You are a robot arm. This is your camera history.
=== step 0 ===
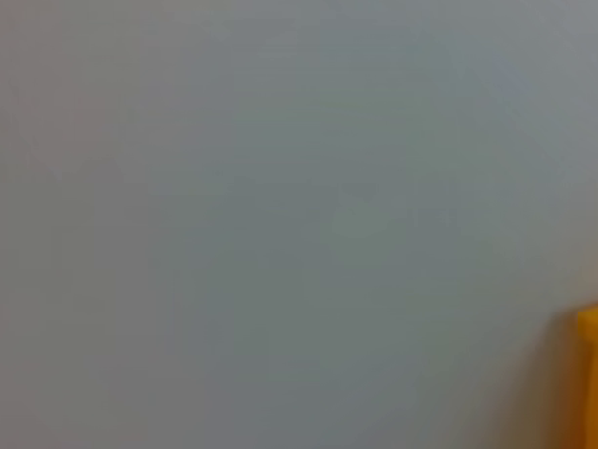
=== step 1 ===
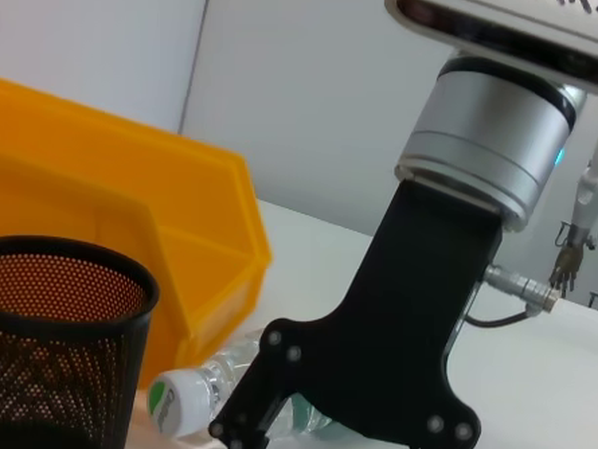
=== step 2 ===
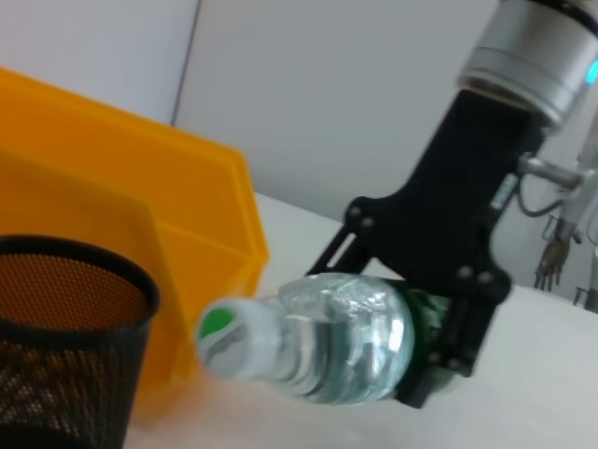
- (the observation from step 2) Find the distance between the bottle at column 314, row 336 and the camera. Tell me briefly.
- Approximately 34.0 cm.
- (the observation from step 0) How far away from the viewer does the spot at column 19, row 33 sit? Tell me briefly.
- Estimated at 22.1 cm.
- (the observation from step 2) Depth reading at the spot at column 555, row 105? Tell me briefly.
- It's 38.2 cm away.
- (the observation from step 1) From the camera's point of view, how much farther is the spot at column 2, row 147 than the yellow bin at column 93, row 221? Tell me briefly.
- Estimated 15.0 cm.
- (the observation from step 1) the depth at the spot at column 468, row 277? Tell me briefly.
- That's 25.8 cm.
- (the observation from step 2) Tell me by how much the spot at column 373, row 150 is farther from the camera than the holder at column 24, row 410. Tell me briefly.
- Something like 56.2 cm.
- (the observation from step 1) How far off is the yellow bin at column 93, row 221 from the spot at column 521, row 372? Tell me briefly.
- Somewhere around 35.8 cm.
